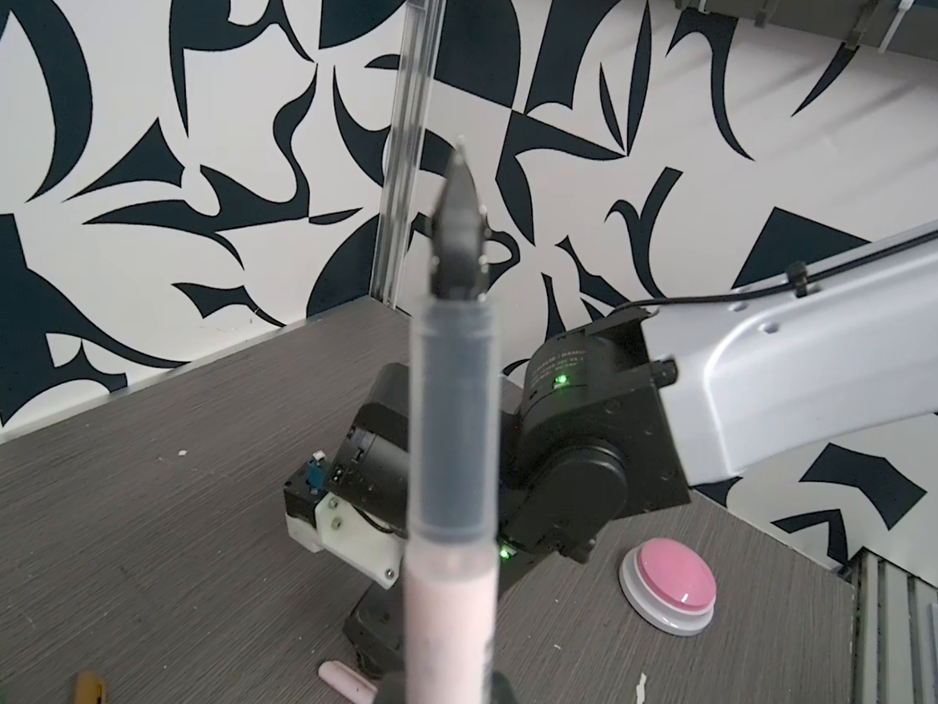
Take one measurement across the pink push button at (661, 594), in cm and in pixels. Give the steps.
Actual size: about 8.1 cm
Edges: (639, 615), (701, 558)
Size in pixels = sqrt((701 - 639)^2 + (615 - 558)^2) = 84 px
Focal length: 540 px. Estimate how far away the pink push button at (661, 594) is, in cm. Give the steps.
Distance from the camera = focal length * actual size / size in pixels = 540 * 8.1 / 84 = 52.1 cm
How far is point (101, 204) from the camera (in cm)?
50.9
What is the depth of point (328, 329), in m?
0.759
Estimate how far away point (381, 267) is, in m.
0.872
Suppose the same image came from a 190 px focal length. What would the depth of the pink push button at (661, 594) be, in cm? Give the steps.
Distance from the camera = focal length * actual size / size in pixels = 190 * 8.1 / 84 = 18.3 cm
